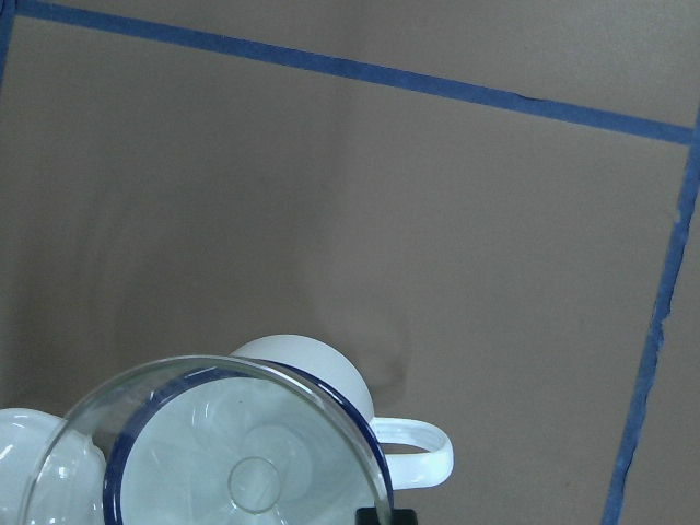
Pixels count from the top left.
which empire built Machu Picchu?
the Inca Empire
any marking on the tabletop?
Yes, strips of blue tape run across it in lines.
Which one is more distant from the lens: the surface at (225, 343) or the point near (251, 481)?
surface at (225, 343)
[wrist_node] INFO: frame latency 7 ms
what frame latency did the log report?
The log reported a frame latency of 7 ms.
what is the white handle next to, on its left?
the blue-rimmed round dish
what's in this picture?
A clear round glass piece, a white dish with a dark blue rim and other white dishware, one with a handle, sit on a grey-brown surface marked with blue tape.
